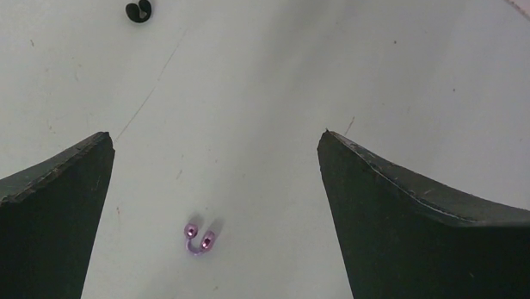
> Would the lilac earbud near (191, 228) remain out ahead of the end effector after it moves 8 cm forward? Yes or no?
no
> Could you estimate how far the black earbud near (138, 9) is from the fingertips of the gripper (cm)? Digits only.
26.2
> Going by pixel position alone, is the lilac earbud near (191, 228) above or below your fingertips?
below
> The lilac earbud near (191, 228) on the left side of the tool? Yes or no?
yes
